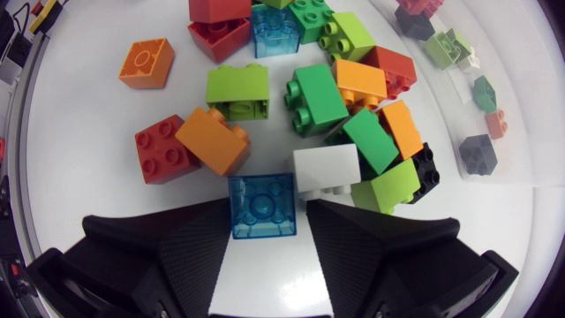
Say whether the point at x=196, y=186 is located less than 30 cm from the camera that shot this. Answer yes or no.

Yes.

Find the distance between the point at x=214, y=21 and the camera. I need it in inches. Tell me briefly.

From the lens, the point at x=214, y=21 is about 4 in away.

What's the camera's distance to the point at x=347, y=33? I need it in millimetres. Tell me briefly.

The camera sees the point at x=347, y=33 at a depth of 105 mm.

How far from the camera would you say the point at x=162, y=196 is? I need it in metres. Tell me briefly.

The point at x=162, y=196 lies at roughly 0.11 m from the camera.

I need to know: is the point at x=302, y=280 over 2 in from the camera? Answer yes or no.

Yes.

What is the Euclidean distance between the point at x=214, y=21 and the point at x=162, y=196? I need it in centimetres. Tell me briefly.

Measured point to point, the point at x=214, y=21 and the point at x=162, y=196 are 11 cm apart.

